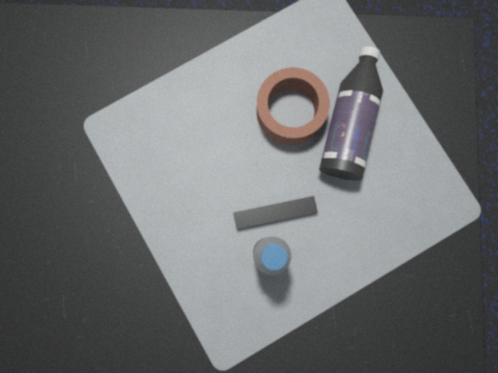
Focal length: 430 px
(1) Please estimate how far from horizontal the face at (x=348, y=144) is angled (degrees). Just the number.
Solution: 8
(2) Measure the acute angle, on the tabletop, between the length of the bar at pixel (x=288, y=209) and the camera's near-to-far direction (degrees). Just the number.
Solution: 80
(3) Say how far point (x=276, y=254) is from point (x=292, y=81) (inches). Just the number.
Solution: 11.2
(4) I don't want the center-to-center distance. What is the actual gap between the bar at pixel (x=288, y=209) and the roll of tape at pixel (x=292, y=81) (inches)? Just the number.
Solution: 3.3
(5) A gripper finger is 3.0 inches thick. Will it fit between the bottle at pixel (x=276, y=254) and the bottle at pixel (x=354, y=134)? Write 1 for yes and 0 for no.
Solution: 1
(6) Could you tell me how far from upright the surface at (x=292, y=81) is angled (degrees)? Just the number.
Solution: 0
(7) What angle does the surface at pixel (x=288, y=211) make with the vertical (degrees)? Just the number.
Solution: 90
